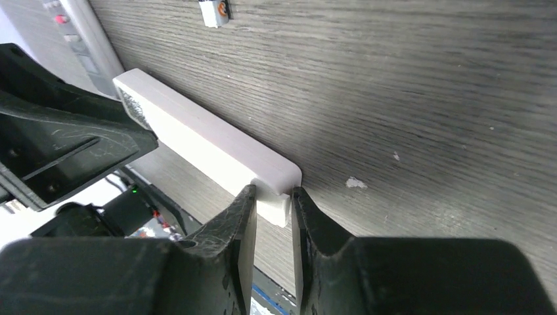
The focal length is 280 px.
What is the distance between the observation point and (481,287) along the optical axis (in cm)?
3.1

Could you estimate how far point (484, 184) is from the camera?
0.281 feet

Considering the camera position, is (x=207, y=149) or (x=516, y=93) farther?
(x=207, y=149)

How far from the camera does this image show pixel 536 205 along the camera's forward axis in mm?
79

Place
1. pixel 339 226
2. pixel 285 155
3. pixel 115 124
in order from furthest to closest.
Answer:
1. pixel 115 124
2. pixel 285 155
3. pixel 339 226

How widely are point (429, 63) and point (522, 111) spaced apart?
2.5cm

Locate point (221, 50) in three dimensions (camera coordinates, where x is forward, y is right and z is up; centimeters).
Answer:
(13.3, -2.8, 5.1)

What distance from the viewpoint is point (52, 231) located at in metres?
0.378

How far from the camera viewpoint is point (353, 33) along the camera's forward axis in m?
0.085

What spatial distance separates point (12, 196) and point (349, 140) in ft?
0.690

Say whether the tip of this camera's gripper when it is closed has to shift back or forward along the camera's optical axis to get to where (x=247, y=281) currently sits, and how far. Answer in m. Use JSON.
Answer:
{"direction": "back", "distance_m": 0.052}

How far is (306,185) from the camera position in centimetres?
15.2

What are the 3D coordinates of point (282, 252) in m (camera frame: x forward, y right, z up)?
(0.235, 0.002, -0.078)

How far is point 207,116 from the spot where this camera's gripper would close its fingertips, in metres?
0.060

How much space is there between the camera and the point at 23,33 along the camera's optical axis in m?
0.433

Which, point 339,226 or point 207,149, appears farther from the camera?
point 207,149

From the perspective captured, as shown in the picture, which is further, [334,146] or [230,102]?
[230,102]

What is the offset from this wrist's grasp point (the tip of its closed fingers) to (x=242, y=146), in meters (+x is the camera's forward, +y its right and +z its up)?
(0.001, -0.017, 0.023)

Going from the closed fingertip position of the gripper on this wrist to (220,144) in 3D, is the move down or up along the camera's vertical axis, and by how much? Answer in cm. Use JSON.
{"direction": "up", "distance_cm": 2.4}

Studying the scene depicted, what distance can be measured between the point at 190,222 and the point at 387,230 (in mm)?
321

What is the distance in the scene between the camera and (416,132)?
9.1 cm

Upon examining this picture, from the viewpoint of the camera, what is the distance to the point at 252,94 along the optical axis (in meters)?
0.137

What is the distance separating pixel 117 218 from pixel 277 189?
1.257 feet

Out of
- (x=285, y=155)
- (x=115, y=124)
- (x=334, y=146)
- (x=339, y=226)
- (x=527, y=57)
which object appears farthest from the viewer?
(x=115, y=124)

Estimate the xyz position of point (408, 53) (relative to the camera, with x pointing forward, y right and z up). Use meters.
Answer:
(0.078, 0.036, 0.029)

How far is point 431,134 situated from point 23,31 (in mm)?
578

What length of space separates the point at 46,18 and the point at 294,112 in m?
0.337
